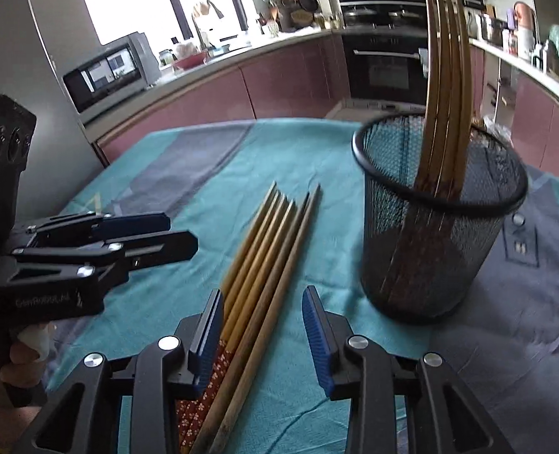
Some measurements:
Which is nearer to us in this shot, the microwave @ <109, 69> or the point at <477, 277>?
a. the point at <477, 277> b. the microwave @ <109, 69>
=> a
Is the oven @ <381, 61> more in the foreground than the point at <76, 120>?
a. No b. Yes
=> a
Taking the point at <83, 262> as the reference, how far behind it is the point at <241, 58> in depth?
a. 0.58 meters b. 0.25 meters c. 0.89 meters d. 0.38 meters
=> c
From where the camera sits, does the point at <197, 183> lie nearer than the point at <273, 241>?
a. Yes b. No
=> b
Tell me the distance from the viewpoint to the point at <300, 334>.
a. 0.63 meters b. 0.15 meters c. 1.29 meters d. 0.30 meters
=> b
